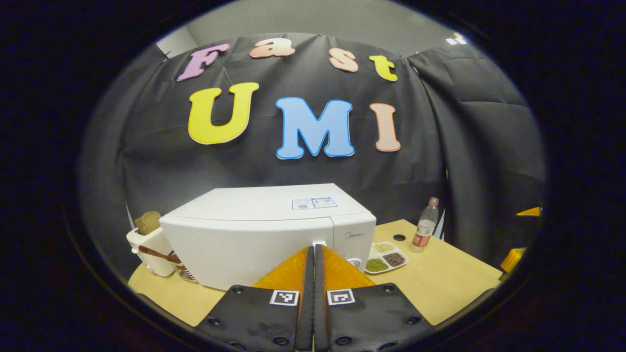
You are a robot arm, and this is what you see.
**Question:** What's the range from the camera to the surface at (445, 203) (cm)? Digits only.
**Answer:** 81.1

**Question:** Camera-wise, the surface at (328, 224) or the surface at (238, 89), which is closer?
**Answer:** surface at (328, 224)

**Question:** Depth check: is the surface at (316, 65) in front of the surface at (199, 242) from the camera's point of view? True or false?
**Answer:** False.

**Question:** Find which of the surface at (294, 269) and the surface at (247, 215) lies farther from the camera.
**Answer:** surface at (247, 215)

**Question:** Now find how far the surface at (247, 215) is from the surface at (294, 269). Report lengths in cm. Digits only.
**Answer:** 19.0

**Question:** Estimate the true distance between the surface at (445, 203) and the surface at (199, 242). Report lengths in cm. Digits only.
**Answer:** 130.2

